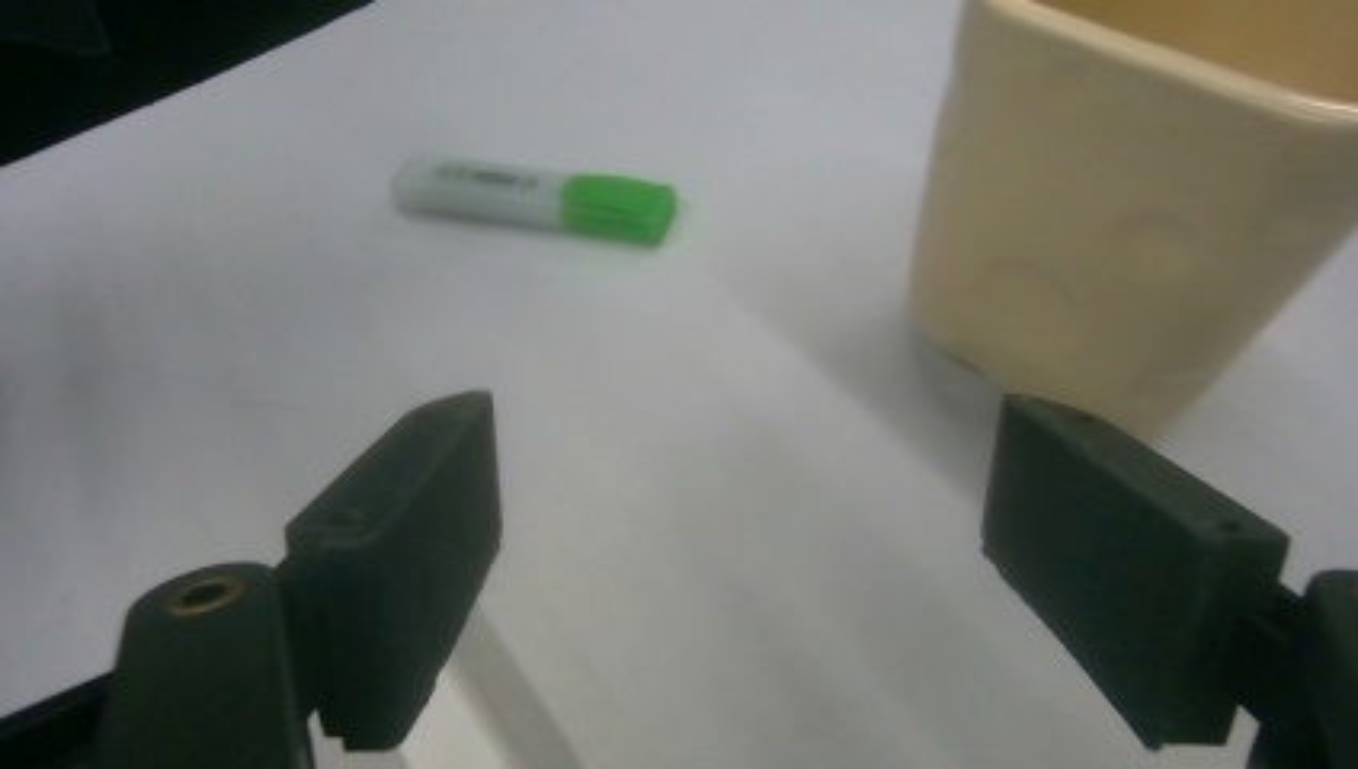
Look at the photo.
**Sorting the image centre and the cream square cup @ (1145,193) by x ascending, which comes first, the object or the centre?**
The centre

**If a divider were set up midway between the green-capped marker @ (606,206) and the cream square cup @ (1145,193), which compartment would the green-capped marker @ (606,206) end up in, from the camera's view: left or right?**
Left

